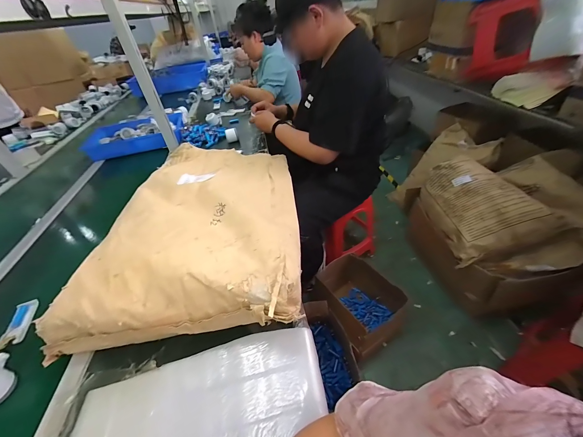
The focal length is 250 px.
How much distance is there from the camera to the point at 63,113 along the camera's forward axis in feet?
5.305

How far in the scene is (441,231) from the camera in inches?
44.78

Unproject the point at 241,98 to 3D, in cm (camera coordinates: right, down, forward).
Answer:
(-31.7, -75.7, 157.4)

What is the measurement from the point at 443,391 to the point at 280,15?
1088 millimetres

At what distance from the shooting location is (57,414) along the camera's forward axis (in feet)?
1.303

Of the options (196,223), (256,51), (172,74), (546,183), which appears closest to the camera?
(196,223)

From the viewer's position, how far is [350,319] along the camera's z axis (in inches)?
37.68

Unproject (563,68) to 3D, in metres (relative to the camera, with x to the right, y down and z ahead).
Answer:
(1.090, -0.600, 0.999)

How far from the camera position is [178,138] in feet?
3.800

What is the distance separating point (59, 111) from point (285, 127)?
163.1 centimetres

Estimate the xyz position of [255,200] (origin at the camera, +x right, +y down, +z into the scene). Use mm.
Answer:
(-101, -50, 704)

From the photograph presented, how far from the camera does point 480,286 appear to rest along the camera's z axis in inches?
42.22

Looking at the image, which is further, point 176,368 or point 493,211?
point 493,211

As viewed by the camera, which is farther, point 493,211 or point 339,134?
point 493,211

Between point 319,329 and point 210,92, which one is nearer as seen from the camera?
point 319,329

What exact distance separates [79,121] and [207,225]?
1661 millimetres

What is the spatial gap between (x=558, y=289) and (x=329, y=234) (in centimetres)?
95.3

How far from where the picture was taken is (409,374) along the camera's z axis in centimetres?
107.5

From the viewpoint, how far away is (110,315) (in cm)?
41.6

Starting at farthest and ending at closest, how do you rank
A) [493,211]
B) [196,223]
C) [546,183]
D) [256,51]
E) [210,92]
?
[210,92], [256,51], [546,183], [493,211], [196,223]

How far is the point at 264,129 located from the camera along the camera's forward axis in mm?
1051

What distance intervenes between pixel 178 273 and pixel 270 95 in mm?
1293

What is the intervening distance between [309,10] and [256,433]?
3.593 ft
